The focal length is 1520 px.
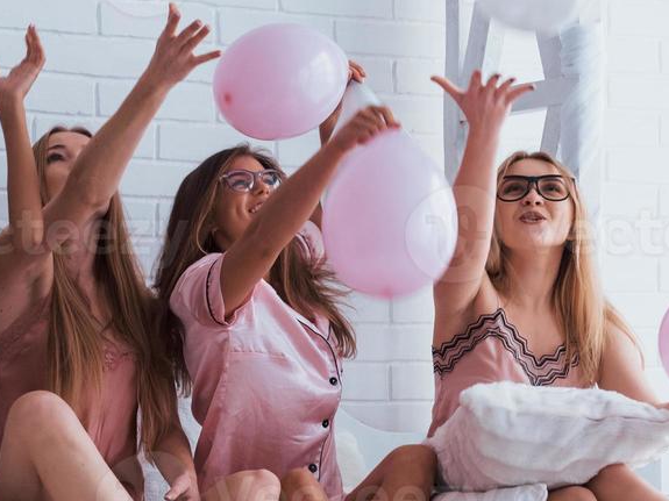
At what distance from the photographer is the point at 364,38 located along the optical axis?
3.25 metres

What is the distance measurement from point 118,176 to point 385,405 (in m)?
1.09

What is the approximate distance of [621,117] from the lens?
342cm

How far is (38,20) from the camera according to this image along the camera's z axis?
2954 mm

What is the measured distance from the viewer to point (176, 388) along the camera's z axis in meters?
2.54

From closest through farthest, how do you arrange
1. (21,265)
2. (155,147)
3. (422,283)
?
1. (422,283)
2. (21,265)
3. (155,147)

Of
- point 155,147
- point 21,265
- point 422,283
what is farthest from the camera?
point 155,147

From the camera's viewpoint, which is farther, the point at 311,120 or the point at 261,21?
the point at 261,21

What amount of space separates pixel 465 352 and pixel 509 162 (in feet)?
1.17

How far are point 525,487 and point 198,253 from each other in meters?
0.70

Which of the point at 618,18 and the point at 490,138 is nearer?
the point at 490,138

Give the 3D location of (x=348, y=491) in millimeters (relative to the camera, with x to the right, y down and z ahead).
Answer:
(25, 437, 2750)

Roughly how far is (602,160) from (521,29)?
2.15 feet

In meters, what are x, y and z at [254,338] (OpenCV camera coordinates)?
(-0.13, 0.14, 2.47)

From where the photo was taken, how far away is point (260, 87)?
214 cm

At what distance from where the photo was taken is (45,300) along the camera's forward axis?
2465mm

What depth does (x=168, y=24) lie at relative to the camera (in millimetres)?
2143

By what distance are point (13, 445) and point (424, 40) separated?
1520 millimetres

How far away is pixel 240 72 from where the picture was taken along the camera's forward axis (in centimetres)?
215

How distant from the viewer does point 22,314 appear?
2481 millimetres

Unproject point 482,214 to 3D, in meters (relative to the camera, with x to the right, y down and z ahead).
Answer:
(0.24, -0.06, 2.50)

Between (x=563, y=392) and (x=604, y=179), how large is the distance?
1.26m
